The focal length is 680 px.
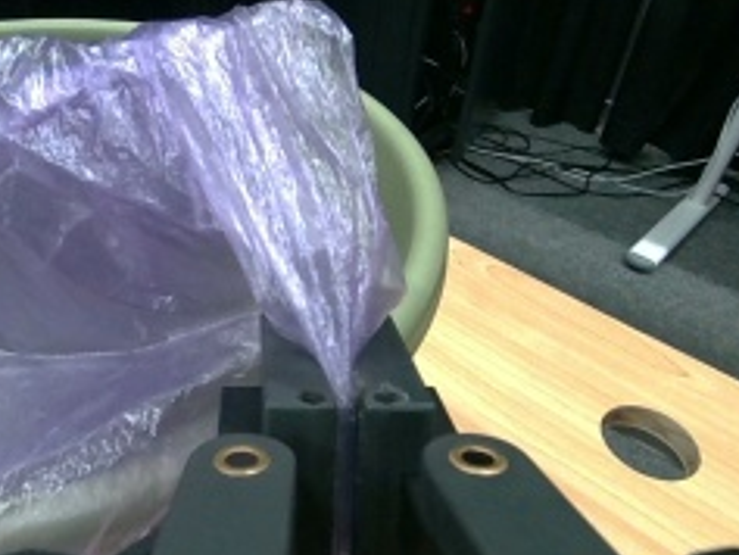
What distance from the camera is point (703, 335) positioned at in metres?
1.510

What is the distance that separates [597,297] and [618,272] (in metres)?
0.119

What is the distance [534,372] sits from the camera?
16.40 inches

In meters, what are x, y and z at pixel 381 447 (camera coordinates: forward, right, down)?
(0.080, 0.001, 0.020)

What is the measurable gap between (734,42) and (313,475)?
6.796 ft

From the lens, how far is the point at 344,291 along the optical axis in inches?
3.97

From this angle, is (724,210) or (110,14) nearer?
(110,14)

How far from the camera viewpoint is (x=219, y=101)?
12.7 centimetres

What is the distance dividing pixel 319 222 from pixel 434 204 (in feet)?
0.211

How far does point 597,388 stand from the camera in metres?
0.415

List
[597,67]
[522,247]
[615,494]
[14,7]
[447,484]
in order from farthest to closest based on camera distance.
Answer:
[597,67], [522,247], [14,7], [615,494], [447,484]

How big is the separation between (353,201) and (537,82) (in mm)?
2187

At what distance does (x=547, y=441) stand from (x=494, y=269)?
5.84 inches

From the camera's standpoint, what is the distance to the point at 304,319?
96 mm

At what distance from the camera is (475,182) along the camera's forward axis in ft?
6.189

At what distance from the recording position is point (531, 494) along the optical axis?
0.221 feet

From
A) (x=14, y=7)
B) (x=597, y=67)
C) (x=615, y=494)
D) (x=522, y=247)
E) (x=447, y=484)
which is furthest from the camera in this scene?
(x=597, y=67)

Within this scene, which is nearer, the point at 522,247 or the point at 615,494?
the point at 615,494

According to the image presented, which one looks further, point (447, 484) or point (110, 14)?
point (110, 14)

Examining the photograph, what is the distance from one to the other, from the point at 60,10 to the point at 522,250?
1154mm

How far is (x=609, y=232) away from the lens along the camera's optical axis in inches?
70.00

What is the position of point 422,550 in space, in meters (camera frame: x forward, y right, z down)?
(0.074, 0.005, 0.030)

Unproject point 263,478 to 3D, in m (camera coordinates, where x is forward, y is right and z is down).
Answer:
(0.066, -0.011, 0.020)
